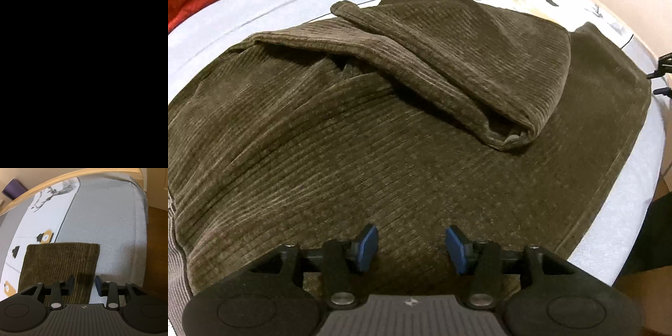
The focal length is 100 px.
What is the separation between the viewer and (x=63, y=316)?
46 mm

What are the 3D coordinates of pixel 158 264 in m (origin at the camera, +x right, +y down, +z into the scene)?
(0.471, 0.073, 0.475)

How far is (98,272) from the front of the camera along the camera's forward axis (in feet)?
0.564

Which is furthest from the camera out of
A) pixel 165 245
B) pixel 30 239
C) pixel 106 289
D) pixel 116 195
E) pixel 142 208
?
pixel 165 245

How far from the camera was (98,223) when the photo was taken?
0.696ft

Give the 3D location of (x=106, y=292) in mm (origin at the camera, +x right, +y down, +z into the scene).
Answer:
(22, 40, 89)

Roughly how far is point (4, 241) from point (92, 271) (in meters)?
0.548

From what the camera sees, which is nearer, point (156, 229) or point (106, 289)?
point (106, 289)

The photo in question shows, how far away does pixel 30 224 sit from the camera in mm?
337

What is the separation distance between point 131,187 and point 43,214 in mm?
316

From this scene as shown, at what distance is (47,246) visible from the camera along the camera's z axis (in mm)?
244

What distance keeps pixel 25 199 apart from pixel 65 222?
52.8 centimetres

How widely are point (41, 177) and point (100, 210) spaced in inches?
36.54

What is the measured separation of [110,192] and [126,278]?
9.34 inches

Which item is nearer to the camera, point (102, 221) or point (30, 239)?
point (102, 221)

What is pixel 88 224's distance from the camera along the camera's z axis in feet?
0.723

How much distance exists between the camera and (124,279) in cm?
15.1

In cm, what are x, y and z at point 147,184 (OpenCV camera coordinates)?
(43.2, -47.2, 43.0)

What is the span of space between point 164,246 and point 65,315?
722mm

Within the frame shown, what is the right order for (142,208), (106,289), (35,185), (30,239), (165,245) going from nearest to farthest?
1. (106,289)
2. (142,208)
3. (30,239)
4. (165,245)
5. (35,185)

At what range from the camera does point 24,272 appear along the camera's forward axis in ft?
0.770

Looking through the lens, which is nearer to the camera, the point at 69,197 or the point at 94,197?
the point at 94,197

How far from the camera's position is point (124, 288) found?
3.35 inches
